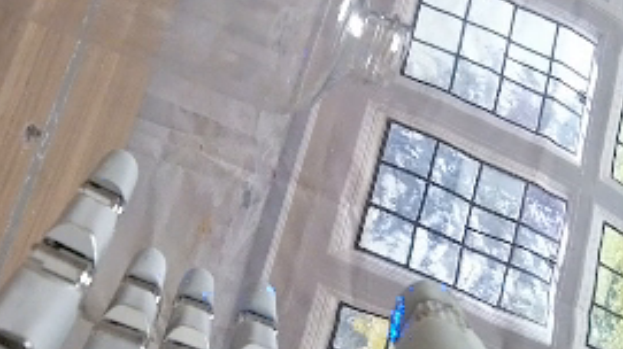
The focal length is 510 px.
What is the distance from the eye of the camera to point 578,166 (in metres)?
0.79

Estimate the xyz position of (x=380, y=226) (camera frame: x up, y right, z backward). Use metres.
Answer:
(-0.062, 0.081, -0.649)

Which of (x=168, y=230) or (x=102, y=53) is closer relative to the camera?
(x=102, y=53)

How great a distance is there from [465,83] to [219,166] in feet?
1.14

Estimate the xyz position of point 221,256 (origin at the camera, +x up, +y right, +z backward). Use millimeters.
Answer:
(-88, -106, -584)

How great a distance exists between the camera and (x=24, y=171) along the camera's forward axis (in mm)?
291

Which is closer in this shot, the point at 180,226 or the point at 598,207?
the point at 180,226

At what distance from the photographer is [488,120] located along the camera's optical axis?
0.75m

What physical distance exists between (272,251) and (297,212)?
0.182 feet

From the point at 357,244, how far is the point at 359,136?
0.423ft

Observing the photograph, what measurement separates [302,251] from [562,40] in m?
0.49

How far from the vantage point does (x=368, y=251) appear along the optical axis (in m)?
0.64

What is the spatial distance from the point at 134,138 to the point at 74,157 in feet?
0.73

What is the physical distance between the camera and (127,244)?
1.841ft

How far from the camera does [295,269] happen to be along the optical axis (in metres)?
0.60

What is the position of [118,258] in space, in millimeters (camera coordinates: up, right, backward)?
(-87, -221, -553)

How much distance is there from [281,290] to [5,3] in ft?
1.39

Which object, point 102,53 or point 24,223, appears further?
point 102,53

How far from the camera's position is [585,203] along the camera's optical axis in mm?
770

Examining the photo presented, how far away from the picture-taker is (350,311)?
0.60 m

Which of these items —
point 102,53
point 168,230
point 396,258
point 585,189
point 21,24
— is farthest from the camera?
point 585,189

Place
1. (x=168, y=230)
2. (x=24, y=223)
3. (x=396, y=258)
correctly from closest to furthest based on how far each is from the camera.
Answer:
(x=24, y=223), (x=168, y=230), (x=396, y=258)

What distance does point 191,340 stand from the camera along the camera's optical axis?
13.9 centimetres
